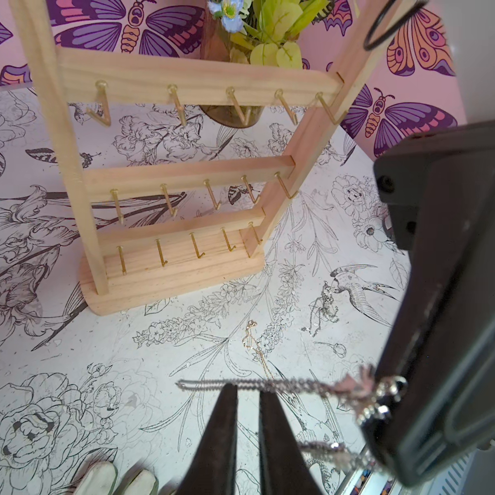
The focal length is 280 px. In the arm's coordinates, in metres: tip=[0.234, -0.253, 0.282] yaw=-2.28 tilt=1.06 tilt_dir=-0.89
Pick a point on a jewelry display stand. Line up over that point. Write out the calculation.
Jewelry display stand: at (184, 174)
Going straight down, the gripper lands at: (175, 419)
Gap right in the picture ≈ -0.034 m, after correcting for the viewing angle (in raw pixels, the point is right of the landing spot)
Gap up in the picture ≈ 0.172 m
Picture right, in the arm's axes = (cos(yaw), sin(yaw)) = (cos(-2.28), sin(-2.28)) = (-0.651, -0.759)
Picture up, in the arm's axes = (-sin(yaw), cos(yaw)) = (0.759, -0.651)
Move = gap right * picture right + gap up * picture up = -0.034 * (-0.651, -0.759) + 0.172 * (0.759, -0.651) = (0.153, -0.086) m
New position = tip + move = (0.234, -0.253) + (0.153, -0.086) = (0.387, -0.339) m
Length of the move = sqrt(0.153^2 + (-0.086)^2) = 0.176 m
Lined up to begin with (within 0.02 m)? 0.176 >= 0.02, so no
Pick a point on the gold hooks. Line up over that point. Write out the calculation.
Gold hooks: at (173, 93)
Going straight down, the gripper lands at: (175, 419)
Gap right in the picture ≈ -0.048 m
Gap up in the picture ≈ 0.159 m
Picture right, in the arm's axes = (cos(yaw), sin(yaw)) = (cos(-2.28), sin(-2.28)) = (-0.651, -0.759)
Picture up, in the arm's axes = (-sin(yaw), cos(yaw)) = (0.759, -0.651)
Move = gap right * picture right + gap up * picture up = -0.048 * (-0.651, -0.759) + 0.159 * (0.759, -0.651) = (0.152, -0.067) m
New position = tip + move = (0.234, -0.253) + (0.152, -0.067) = (0.386, -0.320) m
Length of the move = sqrt(0.152^2 + (-0.067)^2) = 0.166 m
Lined up to begin with (within 0.02 m)? 0.166 >= 0.02, so no
